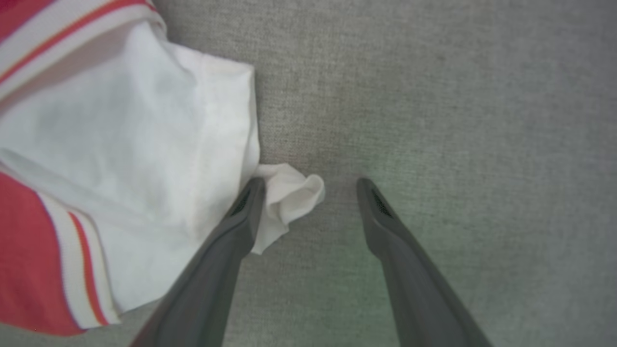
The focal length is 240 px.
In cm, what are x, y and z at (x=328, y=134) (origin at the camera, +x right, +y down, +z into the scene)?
(0.9, -1.5, 9.6)

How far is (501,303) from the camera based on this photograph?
108 mm

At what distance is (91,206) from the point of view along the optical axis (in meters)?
0.089

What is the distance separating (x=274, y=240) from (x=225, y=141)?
4.6cm

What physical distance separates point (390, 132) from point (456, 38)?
1.88 inches

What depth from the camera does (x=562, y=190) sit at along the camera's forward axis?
0.337 feet

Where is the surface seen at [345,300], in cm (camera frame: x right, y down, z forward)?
(1.8, 5.9, 10.6)

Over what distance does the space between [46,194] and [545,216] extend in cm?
21.3

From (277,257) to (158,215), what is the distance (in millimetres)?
50

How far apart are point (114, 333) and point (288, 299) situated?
89mm

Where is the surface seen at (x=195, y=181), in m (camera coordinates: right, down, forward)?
(-0.042, 0.004, 0.087)

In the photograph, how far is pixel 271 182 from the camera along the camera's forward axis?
9.5 cm

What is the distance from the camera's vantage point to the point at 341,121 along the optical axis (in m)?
0.096

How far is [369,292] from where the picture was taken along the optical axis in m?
0.106

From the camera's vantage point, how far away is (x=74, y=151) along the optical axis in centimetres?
8.8

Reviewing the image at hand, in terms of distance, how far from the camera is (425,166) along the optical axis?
99 mm

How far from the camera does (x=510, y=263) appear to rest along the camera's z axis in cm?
10.6

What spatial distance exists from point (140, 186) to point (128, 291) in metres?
0.048
